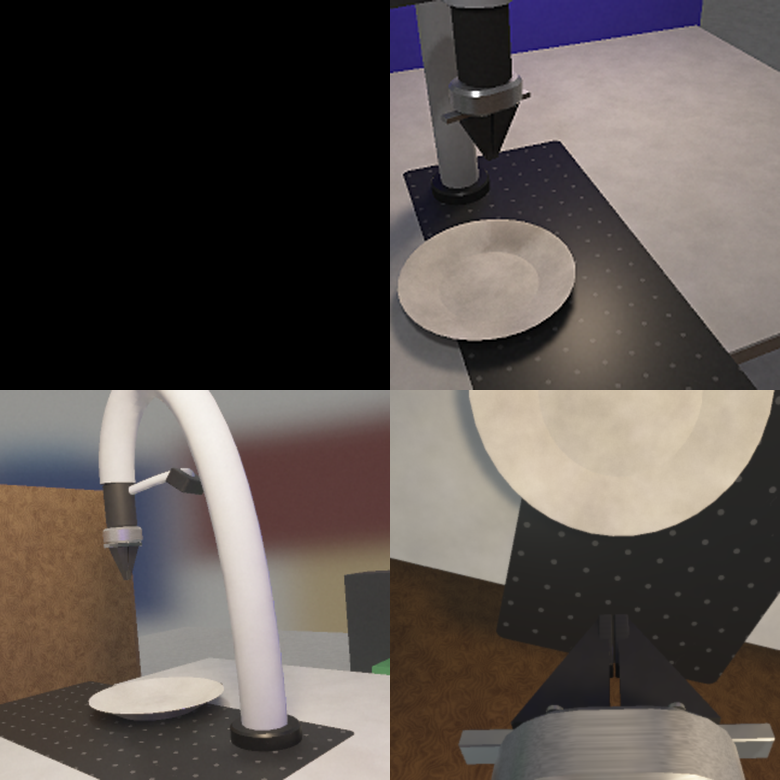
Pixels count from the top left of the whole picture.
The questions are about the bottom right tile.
Gripper pointing at the plate with under 20 mm of offset from its axis? Answer yes or no. Yes
Along the approach direction, how far is the plate past the fingertips? Tell me briefly. 207 mm in the pointing direction.
